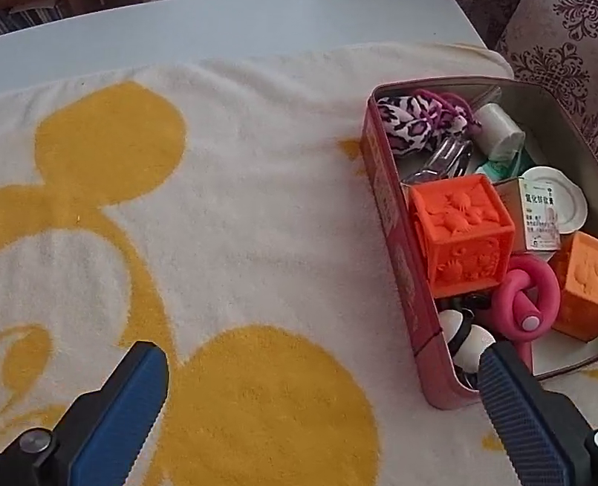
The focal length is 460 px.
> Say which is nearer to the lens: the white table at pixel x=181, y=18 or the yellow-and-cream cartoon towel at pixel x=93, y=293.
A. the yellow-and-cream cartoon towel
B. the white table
A
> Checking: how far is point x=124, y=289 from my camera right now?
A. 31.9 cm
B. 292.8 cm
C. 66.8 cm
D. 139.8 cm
A
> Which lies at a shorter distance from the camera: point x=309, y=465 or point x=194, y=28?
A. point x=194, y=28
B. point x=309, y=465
B
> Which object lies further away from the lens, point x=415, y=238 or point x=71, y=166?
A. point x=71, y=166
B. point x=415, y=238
A
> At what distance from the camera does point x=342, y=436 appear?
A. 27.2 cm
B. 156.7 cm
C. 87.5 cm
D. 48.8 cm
A
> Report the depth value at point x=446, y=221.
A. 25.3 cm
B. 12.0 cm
A
